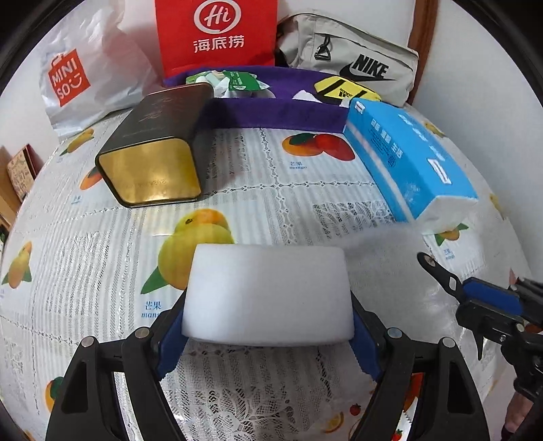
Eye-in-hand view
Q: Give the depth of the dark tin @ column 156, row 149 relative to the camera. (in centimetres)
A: approx. 11.3 cm
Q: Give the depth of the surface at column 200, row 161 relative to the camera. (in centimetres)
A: approx. 14.2 cm
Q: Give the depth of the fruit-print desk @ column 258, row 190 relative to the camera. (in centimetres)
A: approx. 17.0 cm
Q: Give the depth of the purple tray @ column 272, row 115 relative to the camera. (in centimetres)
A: approx. 21.3 cm
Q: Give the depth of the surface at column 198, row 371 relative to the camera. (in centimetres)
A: approx. 9.4 cm
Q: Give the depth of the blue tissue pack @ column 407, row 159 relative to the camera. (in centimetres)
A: approx. 13.1 cm
